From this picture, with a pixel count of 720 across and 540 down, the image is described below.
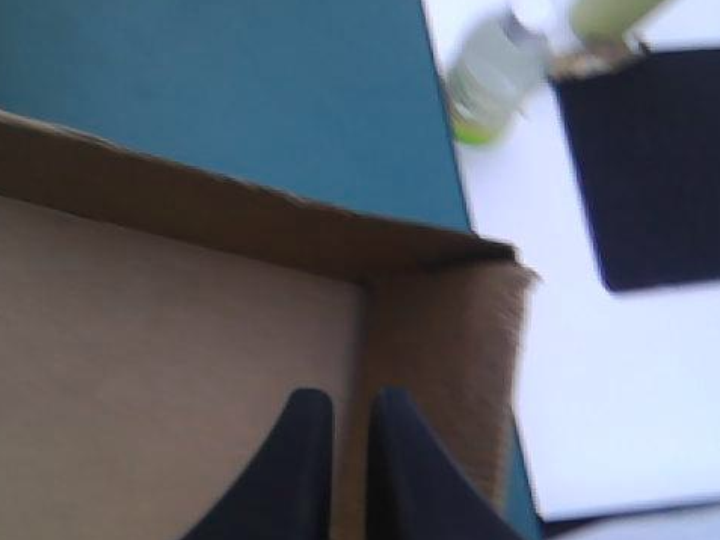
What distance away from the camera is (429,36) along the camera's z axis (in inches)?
16.71

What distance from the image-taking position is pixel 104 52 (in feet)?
1.251

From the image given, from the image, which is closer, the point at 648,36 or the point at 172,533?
the point at 172,533

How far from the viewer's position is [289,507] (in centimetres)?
8.4

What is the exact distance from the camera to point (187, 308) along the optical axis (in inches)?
14.13

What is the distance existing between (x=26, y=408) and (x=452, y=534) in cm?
30.8

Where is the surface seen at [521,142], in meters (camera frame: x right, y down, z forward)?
(0.096, -0.076, 0.445)

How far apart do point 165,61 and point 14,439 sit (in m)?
0.199

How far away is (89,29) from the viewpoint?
38.3cm

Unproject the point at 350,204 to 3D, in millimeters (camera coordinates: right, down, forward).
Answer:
(-5, -34, 389)

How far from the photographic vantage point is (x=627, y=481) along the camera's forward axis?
41.2cm

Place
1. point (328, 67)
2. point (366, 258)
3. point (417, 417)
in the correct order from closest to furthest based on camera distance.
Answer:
point (417, 417)
point (366, 258)
point (328, 67)

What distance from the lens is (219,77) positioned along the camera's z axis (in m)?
0.389

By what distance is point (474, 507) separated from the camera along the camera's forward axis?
0.281 ft

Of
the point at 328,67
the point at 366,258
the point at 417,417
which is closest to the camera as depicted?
the point at 417,417

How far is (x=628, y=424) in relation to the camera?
41.9cm

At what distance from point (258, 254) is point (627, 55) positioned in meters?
0.274

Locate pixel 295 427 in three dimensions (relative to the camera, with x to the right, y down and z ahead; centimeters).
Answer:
(-0.9, 2.2, 10.3)

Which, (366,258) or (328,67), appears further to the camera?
(328,67)

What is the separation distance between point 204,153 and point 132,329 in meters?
0.097

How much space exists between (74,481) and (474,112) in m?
0.273

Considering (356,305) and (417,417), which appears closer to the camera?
(417,417)

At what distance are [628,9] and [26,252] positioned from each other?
351 millimetres
